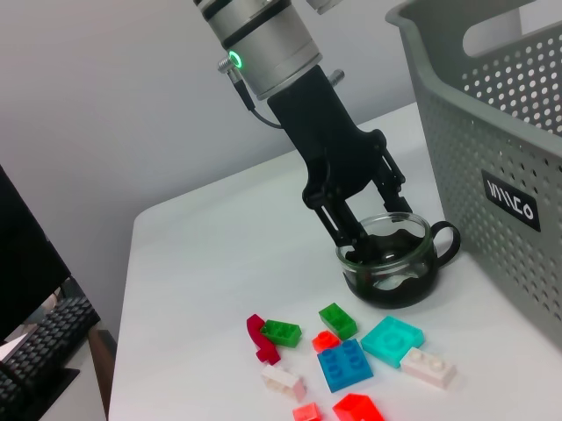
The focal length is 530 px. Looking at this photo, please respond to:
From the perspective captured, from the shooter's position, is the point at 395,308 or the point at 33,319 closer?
the point at 395,308

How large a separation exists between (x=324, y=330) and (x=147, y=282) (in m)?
0.238

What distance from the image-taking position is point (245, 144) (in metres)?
0.756

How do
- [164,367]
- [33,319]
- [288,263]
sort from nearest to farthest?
[164,367] → [288,263] → [33,319]

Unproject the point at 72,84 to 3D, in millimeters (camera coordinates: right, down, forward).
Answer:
(-269, -161, 675)

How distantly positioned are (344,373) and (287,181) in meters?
0.344

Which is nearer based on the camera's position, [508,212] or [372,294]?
[508,212]

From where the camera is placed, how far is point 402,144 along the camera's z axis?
2.164ft

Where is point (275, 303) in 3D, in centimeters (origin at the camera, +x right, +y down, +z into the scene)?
(-1.0, 8.0, 47.3)

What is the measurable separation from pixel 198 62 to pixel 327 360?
0.453 m

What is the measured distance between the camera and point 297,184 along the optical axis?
2.165 feet

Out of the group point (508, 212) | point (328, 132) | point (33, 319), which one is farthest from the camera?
point (33, 319)

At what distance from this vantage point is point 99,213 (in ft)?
2.512

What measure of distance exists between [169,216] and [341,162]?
0.368 meters

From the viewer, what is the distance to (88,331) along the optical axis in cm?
90.7

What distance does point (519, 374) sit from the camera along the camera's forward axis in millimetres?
333

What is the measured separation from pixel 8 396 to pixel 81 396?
10.5 cm

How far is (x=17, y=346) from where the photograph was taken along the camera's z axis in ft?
2.930

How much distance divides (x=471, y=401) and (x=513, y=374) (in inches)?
1.26

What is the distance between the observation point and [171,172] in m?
0.756

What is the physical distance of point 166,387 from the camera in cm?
42.7

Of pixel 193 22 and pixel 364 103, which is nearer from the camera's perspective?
pixel 193 22

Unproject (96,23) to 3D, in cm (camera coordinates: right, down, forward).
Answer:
(-22.8, -22.8, 64.6)
